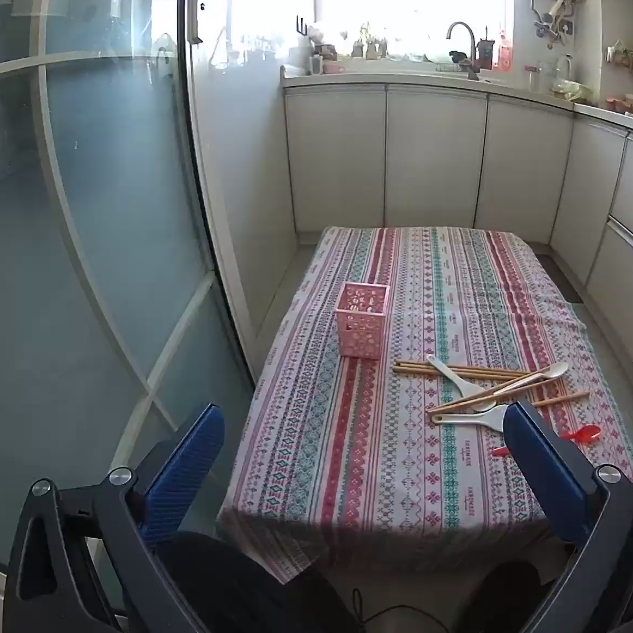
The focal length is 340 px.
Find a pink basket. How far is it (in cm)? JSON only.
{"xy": [367, 334], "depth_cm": 51.4}
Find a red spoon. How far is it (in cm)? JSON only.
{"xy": [588, 432], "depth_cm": 40.7}
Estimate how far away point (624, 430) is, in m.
0.403
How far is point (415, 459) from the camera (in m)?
0.408
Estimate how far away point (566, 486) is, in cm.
6.8
